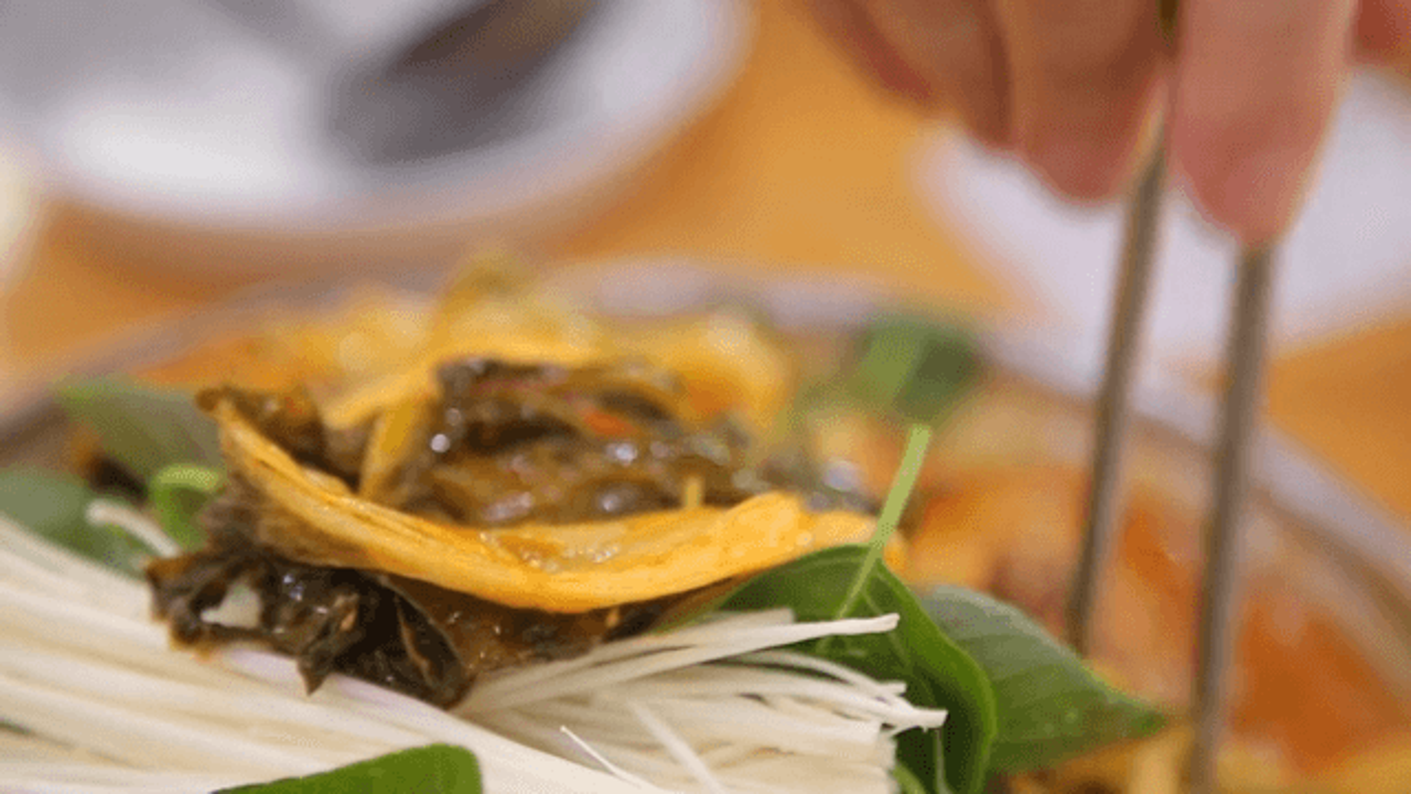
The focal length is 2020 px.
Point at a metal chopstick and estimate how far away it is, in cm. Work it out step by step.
Location: (1116, 393)
Edge pixels: (1076, 649), (1160, 133)
Size in the image = sqrt((1160 - 1076)^2 + (649 - 133)^2) = 523 px
True size: about 9.6 cm
Distance from the camera = focal length * true size / size in the image = 2020 * 9.6 / 523 = 37.1 cm
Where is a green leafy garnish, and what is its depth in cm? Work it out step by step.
Location: (1037, 684)
Edge pixels: (931, 592), (1107, 744)
Size in the image = sqrt((1107 - 931)^2 + (744 - 592)^2) = 233 px
True size: about 3.8 cm
Distance from the camera = focal length * true size / size in the image = 2020 * 3.8 / 233 = 32.9 cm
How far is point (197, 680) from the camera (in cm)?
32.7
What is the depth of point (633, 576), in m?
0.303
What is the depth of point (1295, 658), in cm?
43.0
